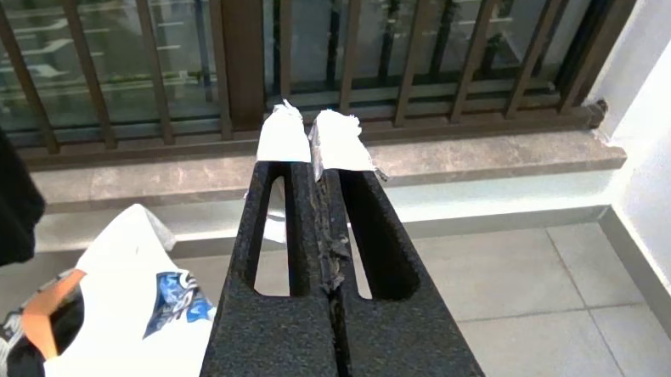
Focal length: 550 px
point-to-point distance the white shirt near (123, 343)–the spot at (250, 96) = 21 inches.
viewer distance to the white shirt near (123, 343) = 34 inches.
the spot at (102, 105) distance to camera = 42 inches.
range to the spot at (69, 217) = 47 inches.
